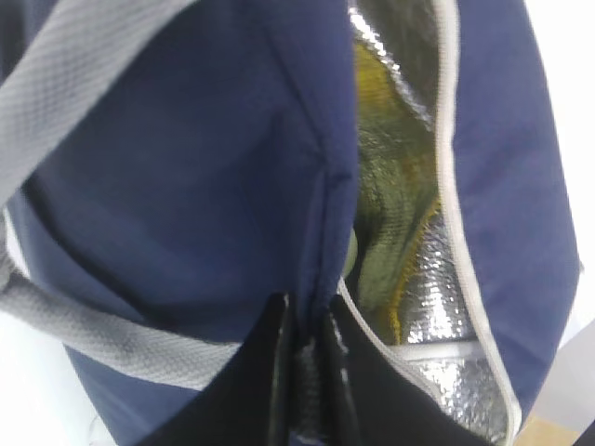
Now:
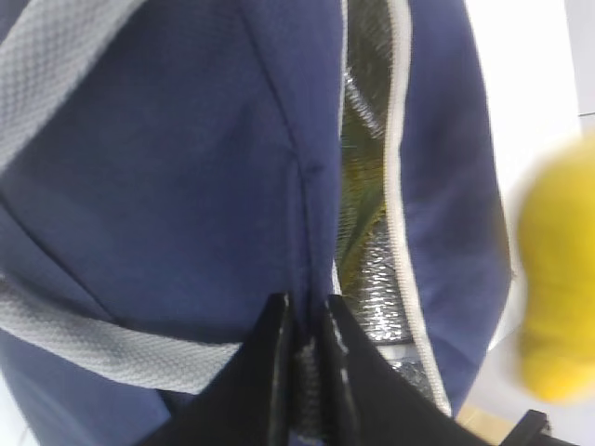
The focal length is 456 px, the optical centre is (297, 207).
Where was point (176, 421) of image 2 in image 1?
on the gripper
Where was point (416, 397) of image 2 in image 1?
on the gripper
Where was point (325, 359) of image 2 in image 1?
on the gripper
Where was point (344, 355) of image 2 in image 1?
on the gripper
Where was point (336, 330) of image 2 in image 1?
on the gripper
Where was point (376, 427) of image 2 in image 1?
on the gripper
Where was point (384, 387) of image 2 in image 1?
on the gripper
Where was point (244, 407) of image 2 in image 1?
on the gripper
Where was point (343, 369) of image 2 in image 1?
on the gripper
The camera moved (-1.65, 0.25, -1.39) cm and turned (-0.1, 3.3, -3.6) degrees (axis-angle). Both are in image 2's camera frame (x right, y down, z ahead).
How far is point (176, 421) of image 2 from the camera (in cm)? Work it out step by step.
Same point in image 1: it moves with the camera, so can't triangulate
Depth by eye ≈ 6.7 cm
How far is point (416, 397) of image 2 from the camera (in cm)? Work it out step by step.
Same point in image 1: it moves with the camera, so can't triangulate
Depth by eye ≈ 7.3 cm
